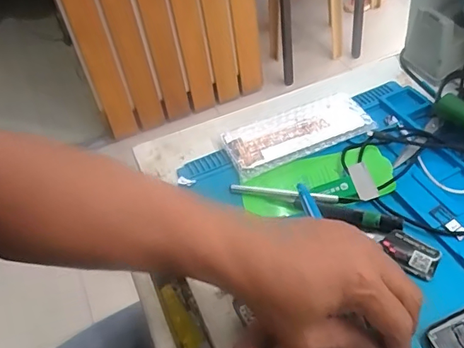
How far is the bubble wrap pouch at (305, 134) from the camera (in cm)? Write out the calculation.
Edge pixels: (229, 157), (363, 109)
True size ≈ 16.8 cm
Size in pixels = √((363 - 229)² + (157 - 109)²) = 142 px
Focal length ≈ 460 px
Depth = focal length × true size / size in pixels = 460 × 16.8 / 142 = 54.4 cm
